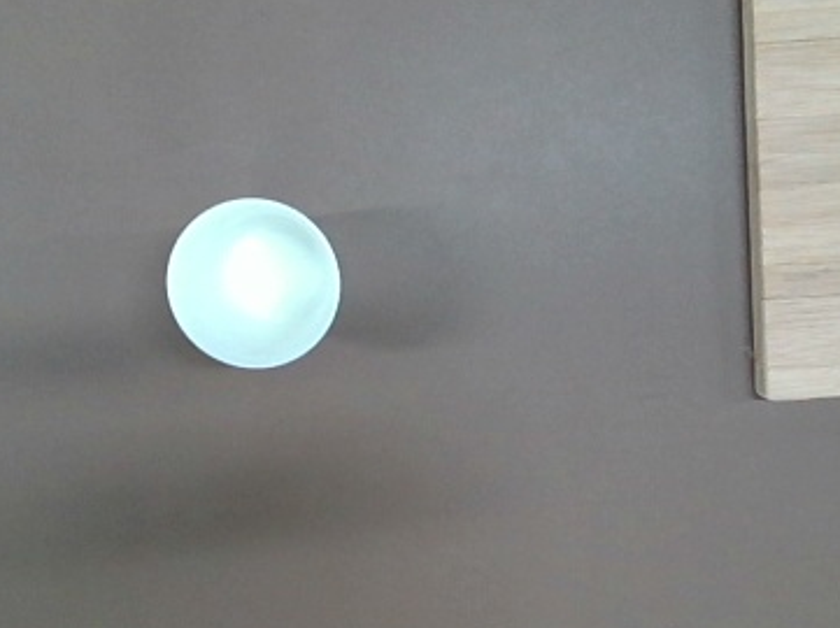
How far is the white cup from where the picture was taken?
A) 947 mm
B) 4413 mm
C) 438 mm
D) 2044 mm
C) 438 mm
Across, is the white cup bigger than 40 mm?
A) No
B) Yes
B) Yes
